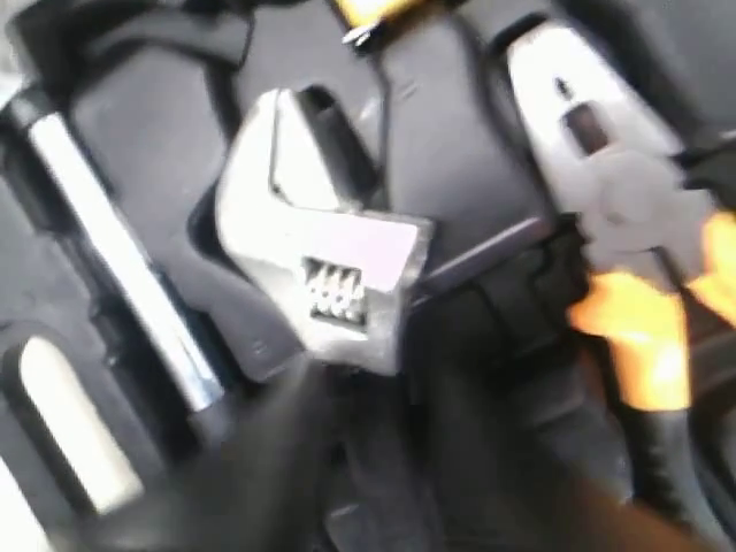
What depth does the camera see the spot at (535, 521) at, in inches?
2.4

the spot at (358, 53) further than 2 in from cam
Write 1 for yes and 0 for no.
1

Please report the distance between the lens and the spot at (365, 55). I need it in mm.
108

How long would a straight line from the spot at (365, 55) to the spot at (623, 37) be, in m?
0.047

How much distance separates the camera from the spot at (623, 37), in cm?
10.3

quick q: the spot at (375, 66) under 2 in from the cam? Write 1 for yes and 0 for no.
0

